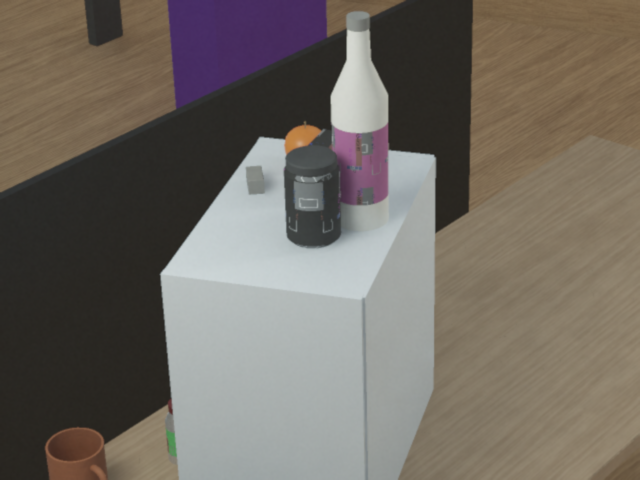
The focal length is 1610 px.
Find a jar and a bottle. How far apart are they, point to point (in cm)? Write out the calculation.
Jar: pixel (312, 196), depth ≈ 212.5 cm
Bottle: pixel (361, 133), depth ≈ 213.6 cm
Gap in the image plane ≈ 10.6 cm
Depth gap = 213.6 − 212.5 = 1.1 cm
Straight-line distance = √(gap in the image plane² + depth gap²) = √(10.6² + 1.1²) = 10.7 cm
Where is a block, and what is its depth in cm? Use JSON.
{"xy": [255, 180], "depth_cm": 230.1}
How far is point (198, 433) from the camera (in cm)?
223.8
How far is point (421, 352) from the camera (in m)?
2.47
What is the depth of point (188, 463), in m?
2.27
